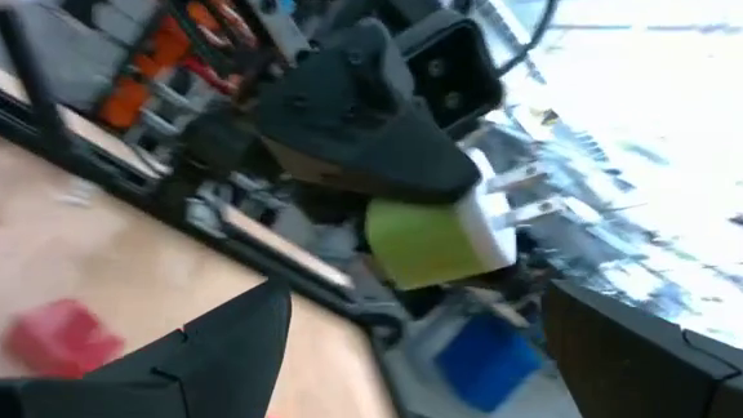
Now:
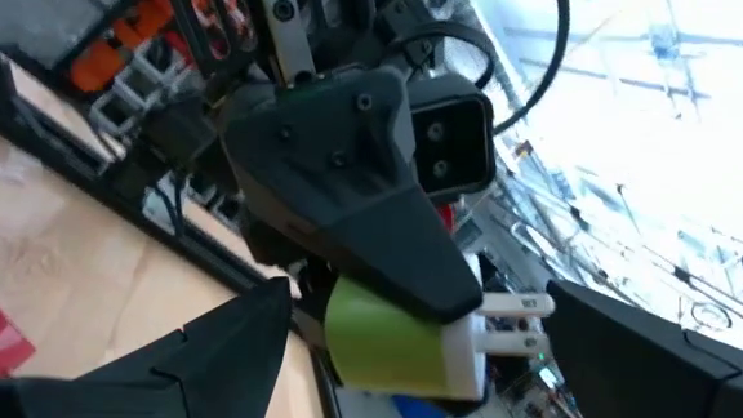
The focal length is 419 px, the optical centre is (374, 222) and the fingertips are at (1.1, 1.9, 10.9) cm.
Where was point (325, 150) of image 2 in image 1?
[337, 108]
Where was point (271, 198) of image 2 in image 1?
[303, 157]
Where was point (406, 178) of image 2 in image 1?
[405, 106]
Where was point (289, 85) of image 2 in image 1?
[291, 65]
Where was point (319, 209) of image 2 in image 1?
[342, 153]
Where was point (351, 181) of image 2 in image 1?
[363, 125]
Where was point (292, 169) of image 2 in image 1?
[314, 131]
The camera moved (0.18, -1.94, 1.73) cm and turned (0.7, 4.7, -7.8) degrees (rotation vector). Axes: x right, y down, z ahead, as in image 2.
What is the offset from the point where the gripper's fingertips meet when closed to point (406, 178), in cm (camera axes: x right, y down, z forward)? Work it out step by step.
In image 1: (405, 106)
Lens distortion: small
Without the rotation = (405, 106) rotated by (-0.7, -4.7, 7.8) degrees = (386, 115)
Disparity in y = 115 − 178 = -63 px
Pixels from centre = 115 − 222 = -107 px
Depth = (focal length × move down − pixels from centre × move ahead) ÷ disparity = (419 × (-1.94) − (-107) × 1.73) ÷ (-63) = (-812.86 − (-185.11)) ÷ (-63) = -627.75 ÷ (-63) = 10.0 cm
Right of the camera = (x − centre x) × depth ÷ focal length = (406 − 374) × 10.0 ÷ 419 = 0.8 cm
Down from the camera = (y − centre y) × depth ÷ focal length = (178 − 222) × 10.0 ÷ 419 = -1.1 cm
Offset = (right, down, depth) − fingertips = (0.8, -1.1, 10.0) − (1.1, 1.9, 10.9) = (-0.3, -3.0, -0.9) cm
Would closing now pinch that exact spot? no
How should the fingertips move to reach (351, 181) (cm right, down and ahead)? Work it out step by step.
In image 1: (363, 125)
Lens distortion: small
Without the rotation = (363, 125) rotated by (-0.7, -4.7, 7.8) degrees = (342, 127)
Disparity in y = 127 − 181 = -54 px
Pixels from centre = 127 − 222 = -95 px
Depth = (focal length × move down − pixels from centre × move ahead) ÷ disparity = (419 × (-1.94) − (-95) × 1.73) ÷ (-54) = (-812.86 − (-164.35)) ÷ (-54) = -648.51 ÷ (-54) = 12.0 cm
Right of the camera = (x − centre x) × depth ÷ focal length = (351 − 374) × 12.0 ÷ 419 = -0.7 cm
Down from the camera = (y − centre y) × depth ÷ focal length = (181 − 222) × 12.0 ÷ 419 = -1.2 cm
Offset = (right, down, depth) − fingertips = (-0.7, -1.2, 12.0) − (1.1, 1.9, 10.9) = (-1.8, -3.1, 1.1) cm
Would closing now pinch that exact spot? no
